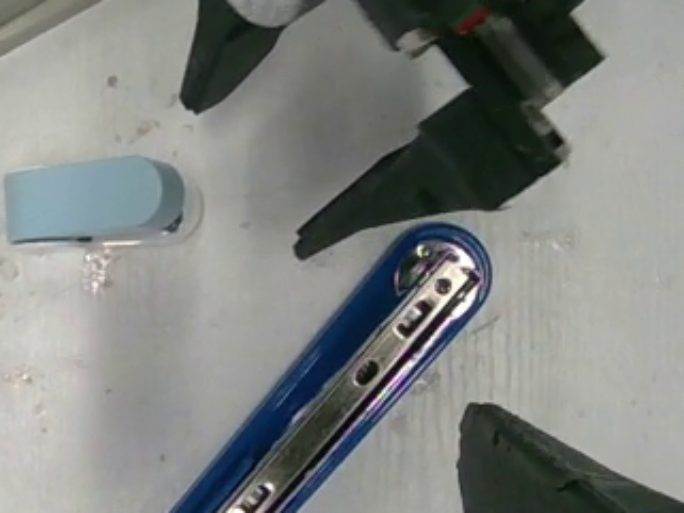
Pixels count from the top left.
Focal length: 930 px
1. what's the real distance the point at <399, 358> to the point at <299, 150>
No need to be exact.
8 cm.
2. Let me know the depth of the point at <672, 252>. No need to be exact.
35 cm.
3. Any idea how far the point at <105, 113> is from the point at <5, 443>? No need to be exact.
12 cm.
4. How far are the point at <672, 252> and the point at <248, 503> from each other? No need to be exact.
18 cm.
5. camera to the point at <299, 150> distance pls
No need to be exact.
33 cm.
